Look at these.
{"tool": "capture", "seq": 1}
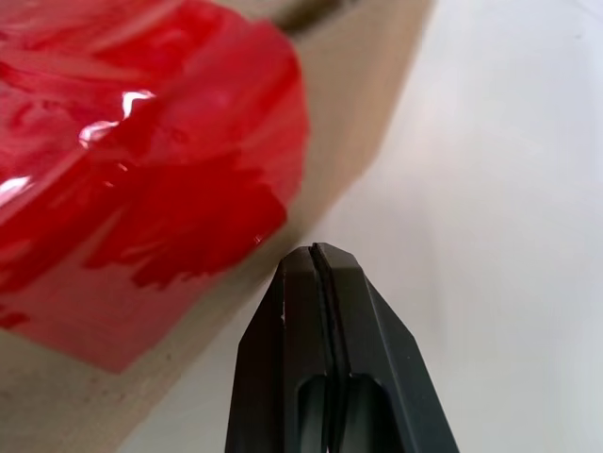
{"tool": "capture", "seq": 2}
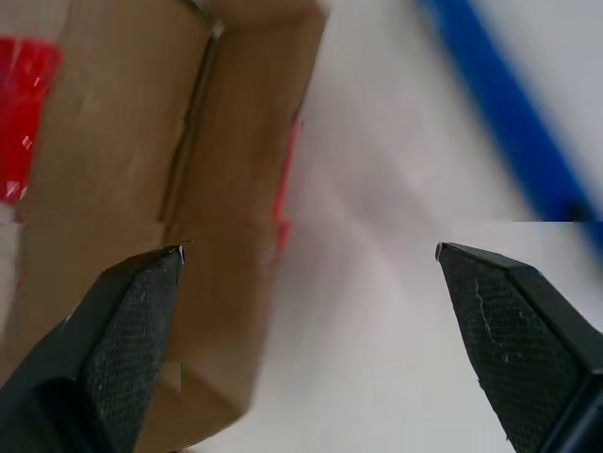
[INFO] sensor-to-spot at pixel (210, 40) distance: 16 cm.
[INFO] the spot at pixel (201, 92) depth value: 17 cm.
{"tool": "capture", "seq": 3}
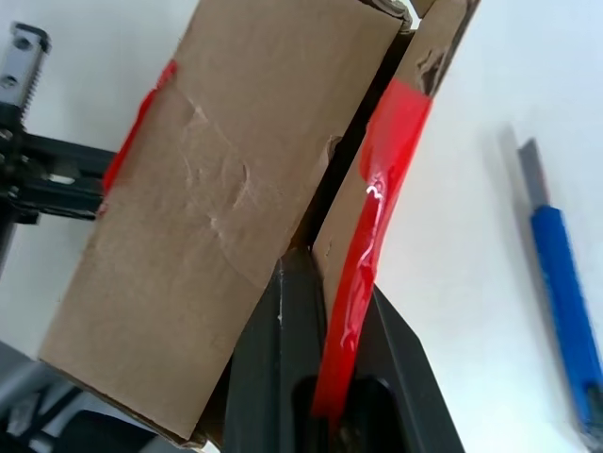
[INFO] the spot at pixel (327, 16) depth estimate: 10 cm.
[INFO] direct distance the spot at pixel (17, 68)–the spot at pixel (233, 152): 11 cm.
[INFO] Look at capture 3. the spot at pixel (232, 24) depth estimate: 10 cm.
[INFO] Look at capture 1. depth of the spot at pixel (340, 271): 7 cm.
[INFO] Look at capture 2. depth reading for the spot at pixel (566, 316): 6 cm.
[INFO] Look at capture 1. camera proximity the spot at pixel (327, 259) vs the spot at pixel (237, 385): The spot at pixel (237, 385).
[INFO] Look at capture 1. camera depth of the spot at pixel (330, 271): 7 cm.
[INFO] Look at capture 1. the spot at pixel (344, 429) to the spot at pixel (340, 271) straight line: 3 cm.
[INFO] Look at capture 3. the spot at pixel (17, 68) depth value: 14 cm.
